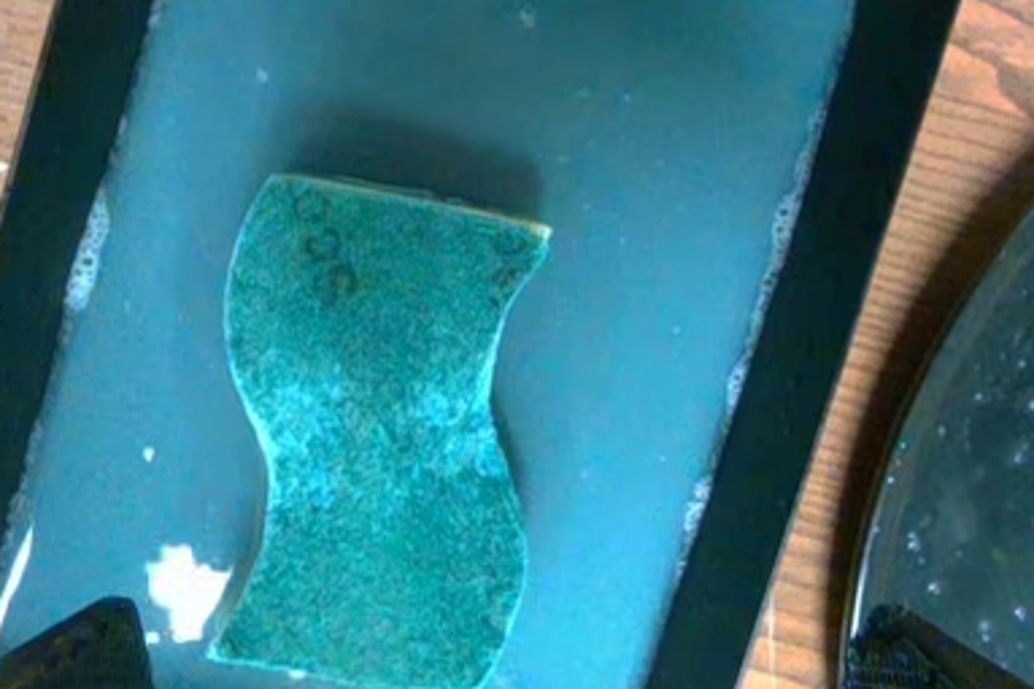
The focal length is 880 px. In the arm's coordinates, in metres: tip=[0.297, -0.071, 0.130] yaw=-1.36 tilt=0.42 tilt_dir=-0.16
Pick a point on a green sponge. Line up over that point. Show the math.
Green sponge: pixel (387, 433)
Going straight down, the gripper lands at: (421, 455)
Offset right in the picture: about -0.008 m
Offset up in the picture: about 0.005 m
Picture right, in the arm's axes = (cos(yaw), sin(yaw)) = (cos(-1.36), sin(-1.36)) = (0.209, -0.978)
Picture up, in the arm's axes = (-sin(yaw), cos(yaw)) = (0.978, 0.209)
Move = offset right * picture right + offset up * picture up = -0.008 * (0.209, -0.978) + 0.005 * (0.978, 0.209) = (0.003, 0.009) m
New position = tip + move = (0.297, -0.071) + (0.003, 0.009) = (0.300, -0.062) m
Length of the move = sqrt(0.003^2 + 0.009^2) = 0.009 m
Lined up to begin with (within 0.02 m)? 0.009 < 0.02, so yes
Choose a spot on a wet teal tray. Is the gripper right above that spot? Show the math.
Wet teal tray: pixel (859, 258)
Going straight down, the gripper lands at: (421, 455)
Offset right in the picture: about 0.110 m
Offset up in the picture: about 0.047 m
Picture right, in the arm's axes = (cos(yaw), sin(yaw)) = (cos(-1.36), sin(-1.36)) = (0.209, -0.978)
Picture up, in the arm's axes = (-sin(yaw), cos(yaw)) = (0.978, 0.209)
Move = offset right * picture right + offset up * picture up = 0.110 * (0.209, -0.978) + 0.047 * (0.978, 0.209) = (0.069, -0.098) m
New position = tip + move = (0.297, -0.071) + (0.069, -0.098) = (0.366, -0.169) m
Length of the move = sqrt(0.069^2 + (-0.098)^2) = 0.120 m
Lined up (within 0.02 m)? 0.120 >= 0.02, so no
